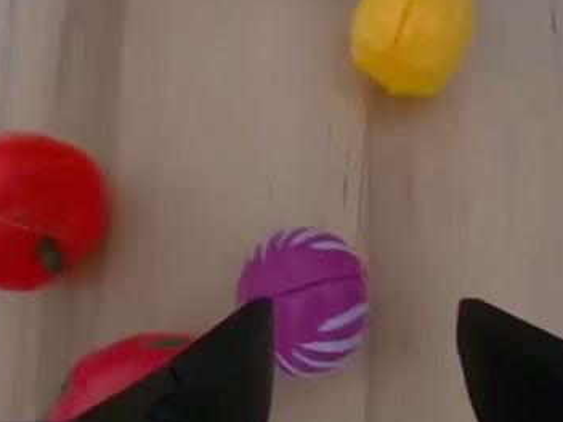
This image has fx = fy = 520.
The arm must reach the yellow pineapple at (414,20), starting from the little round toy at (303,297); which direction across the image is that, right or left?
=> right
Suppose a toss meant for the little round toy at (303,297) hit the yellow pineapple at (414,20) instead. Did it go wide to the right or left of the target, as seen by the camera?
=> right
